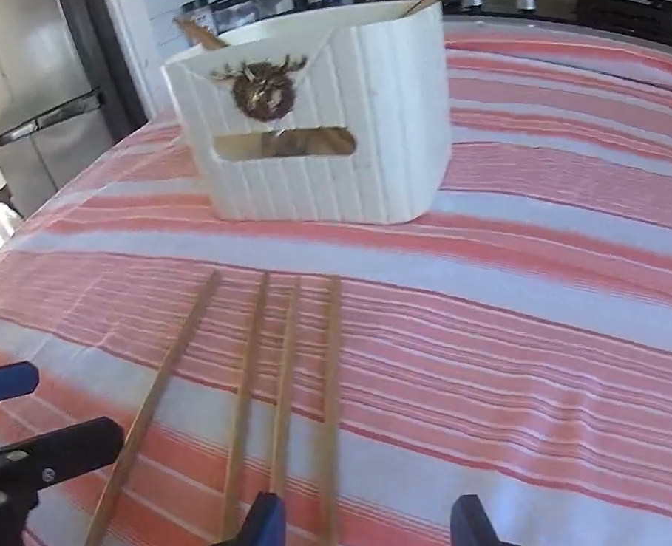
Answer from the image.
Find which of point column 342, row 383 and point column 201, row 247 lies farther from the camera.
point column 201, row 247
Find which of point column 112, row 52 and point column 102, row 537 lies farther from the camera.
point column 112, row 52
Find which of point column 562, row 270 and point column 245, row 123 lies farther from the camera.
point column 245, row 123
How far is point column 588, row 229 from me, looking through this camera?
approximately 0.242 meters
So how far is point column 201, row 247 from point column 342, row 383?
approximately 0.159 meters
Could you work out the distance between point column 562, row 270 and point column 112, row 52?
approximately 0.924 meters
